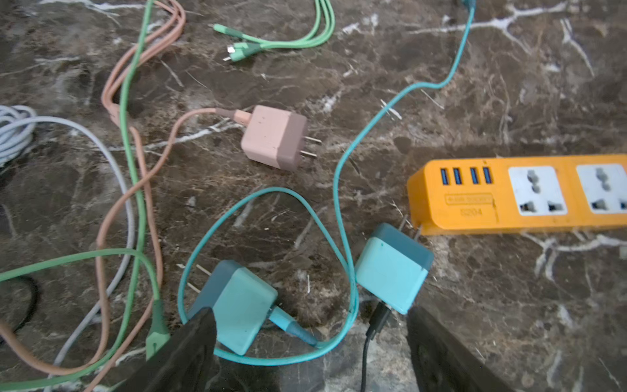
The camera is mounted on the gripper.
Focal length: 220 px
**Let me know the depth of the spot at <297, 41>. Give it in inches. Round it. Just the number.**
9

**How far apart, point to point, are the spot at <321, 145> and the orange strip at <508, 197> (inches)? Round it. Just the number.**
6

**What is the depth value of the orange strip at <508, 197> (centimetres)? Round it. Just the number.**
16

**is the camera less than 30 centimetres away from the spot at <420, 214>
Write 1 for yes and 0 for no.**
1

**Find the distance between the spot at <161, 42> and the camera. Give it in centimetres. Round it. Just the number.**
23

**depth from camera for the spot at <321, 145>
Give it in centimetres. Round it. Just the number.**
20

